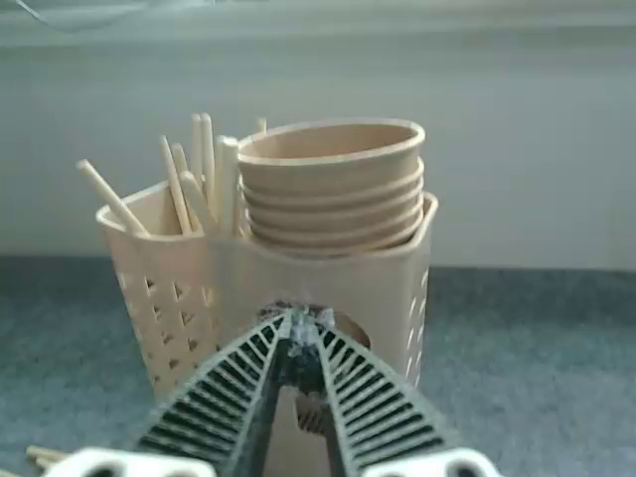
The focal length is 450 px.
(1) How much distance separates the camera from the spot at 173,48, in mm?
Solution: 422 millimeters
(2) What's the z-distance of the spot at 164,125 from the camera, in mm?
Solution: 458 millimeters
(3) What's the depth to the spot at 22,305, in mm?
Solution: 428 millimeters
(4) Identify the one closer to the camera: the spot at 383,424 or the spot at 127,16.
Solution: The spot at 383,424
